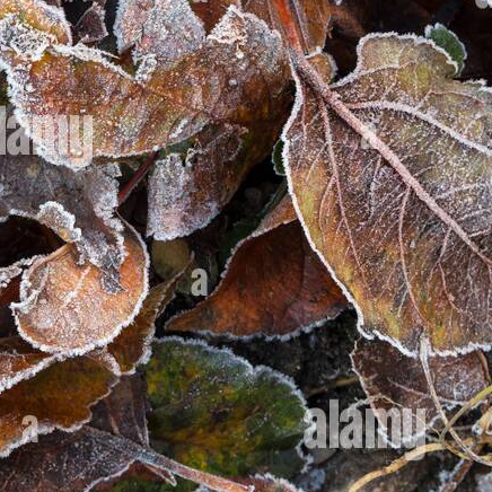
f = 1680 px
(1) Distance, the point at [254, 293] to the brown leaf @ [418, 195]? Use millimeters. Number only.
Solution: 37
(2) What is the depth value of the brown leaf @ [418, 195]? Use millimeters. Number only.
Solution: 319
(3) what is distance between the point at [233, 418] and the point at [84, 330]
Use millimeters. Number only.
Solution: 54
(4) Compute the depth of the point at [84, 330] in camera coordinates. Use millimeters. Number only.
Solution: 300
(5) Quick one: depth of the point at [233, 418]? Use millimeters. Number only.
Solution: 339
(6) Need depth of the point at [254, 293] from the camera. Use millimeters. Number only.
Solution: 331
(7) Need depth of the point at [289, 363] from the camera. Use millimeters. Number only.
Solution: 343
